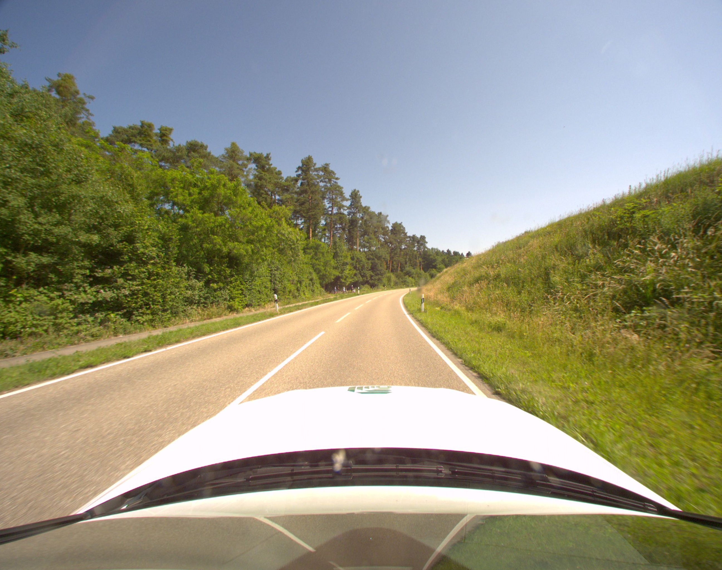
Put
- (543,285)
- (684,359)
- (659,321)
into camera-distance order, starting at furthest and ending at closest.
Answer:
1. (543,285)
2. (659,321)
3. (684,359)

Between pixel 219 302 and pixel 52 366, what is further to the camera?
pixel 219 302

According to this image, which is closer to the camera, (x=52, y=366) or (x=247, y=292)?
(x=52, y=366)

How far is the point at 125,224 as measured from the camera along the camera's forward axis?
1064 centimetres

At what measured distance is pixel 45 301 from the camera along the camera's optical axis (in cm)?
839

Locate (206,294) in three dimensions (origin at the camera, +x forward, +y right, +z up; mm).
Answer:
(14781, -8739, -589)

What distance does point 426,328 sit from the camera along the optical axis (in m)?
9.20

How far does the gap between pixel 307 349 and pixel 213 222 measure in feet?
35.2

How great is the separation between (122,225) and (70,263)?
7.22ft

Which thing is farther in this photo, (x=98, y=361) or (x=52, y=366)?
(x=98, y=361)

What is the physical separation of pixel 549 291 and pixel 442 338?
4552 millimetres

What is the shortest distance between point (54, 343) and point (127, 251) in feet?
13.0

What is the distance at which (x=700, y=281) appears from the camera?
17.2 ft

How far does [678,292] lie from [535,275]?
679 cm

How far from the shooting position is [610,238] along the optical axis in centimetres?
952

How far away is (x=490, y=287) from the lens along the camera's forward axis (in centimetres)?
1386

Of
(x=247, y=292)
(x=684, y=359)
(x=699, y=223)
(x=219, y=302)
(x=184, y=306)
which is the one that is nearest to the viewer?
(x=684, y=359)

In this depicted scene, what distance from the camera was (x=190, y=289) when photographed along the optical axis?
13826mm

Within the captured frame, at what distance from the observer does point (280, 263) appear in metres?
23.7

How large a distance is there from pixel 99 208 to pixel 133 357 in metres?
6.96

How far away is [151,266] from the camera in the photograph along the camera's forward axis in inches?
455

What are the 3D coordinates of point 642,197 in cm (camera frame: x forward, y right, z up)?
(992, 1014, 311)

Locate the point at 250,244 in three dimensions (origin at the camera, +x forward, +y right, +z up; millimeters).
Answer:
(16937, -7238, 2408)
